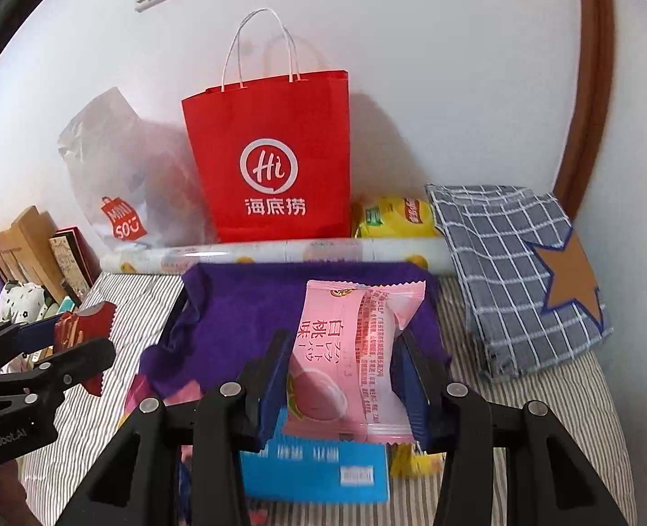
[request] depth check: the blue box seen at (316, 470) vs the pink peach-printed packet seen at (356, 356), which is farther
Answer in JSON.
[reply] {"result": "blue box"}
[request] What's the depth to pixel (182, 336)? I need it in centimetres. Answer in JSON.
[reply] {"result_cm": 32.9}
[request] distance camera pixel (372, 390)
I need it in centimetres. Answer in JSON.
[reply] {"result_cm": 8.9}
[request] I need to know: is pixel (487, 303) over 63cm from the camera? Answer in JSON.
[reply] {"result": false}
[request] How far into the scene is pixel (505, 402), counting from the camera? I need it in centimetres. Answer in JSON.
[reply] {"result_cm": 24.2}
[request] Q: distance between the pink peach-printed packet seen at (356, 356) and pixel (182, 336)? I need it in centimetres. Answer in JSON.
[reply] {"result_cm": 31.5}
